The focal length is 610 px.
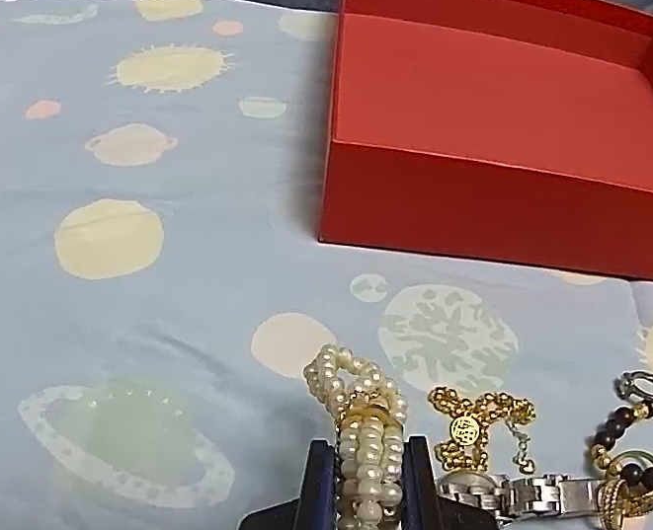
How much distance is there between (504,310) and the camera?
23.1 centimetres

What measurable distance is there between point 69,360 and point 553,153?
26.0 cm

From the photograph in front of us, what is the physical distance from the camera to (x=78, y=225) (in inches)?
9.31

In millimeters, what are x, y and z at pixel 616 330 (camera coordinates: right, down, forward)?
(120, 26, 232)

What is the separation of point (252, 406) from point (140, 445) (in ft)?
0.124

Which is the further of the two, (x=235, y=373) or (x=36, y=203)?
(x=36, y=203)

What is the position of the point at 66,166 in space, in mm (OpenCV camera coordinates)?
(-120, -47, 262)

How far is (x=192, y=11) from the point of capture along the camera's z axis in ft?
1.270

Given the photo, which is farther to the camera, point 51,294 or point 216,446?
point 51,294

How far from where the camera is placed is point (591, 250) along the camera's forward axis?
0.242 m

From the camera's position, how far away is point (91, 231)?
236 mm

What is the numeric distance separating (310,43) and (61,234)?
21.1 cm

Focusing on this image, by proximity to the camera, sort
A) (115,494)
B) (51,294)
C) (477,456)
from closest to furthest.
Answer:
1. (115,494)
2. (477,456)
3. (51,294)

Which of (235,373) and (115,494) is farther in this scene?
(235,373)

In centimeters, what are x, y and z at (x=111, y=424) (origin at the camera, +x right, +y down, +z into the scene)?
(-6.8, 4.9, 17.9)

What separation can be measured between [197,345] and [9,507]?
0.084 m

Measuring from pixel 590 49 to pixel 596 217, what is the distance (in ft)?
0.808

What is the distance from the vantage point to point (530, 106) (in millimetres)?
347

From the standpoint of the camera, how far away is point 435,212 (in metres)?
0.232

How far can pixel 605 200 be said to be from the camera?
22.2 cm

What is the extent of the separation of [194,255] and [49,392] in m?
0.078

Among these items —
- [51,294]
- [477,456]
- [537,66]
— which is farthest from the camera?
[537,66]

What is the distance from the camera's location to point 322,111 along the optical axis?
31.4 cm
